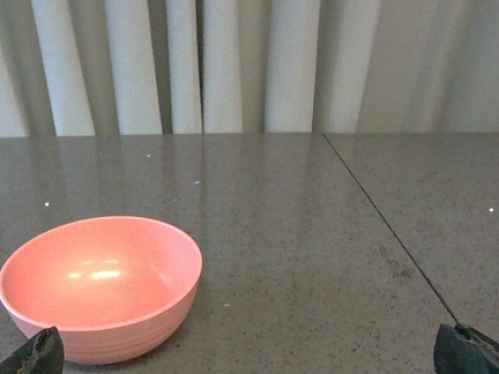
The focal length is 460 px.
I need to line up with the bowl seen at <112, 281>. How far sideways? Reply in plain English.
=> That's 7.8 centimetres to the left.
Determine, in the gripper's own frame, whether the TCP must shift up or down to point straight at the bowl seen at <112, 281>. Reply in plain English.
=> Move the gripper down.
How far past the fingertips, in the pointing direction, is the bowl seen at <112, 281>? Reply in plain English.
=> The bowl seen at <112, 281> is 23.1 centimetres ahead.
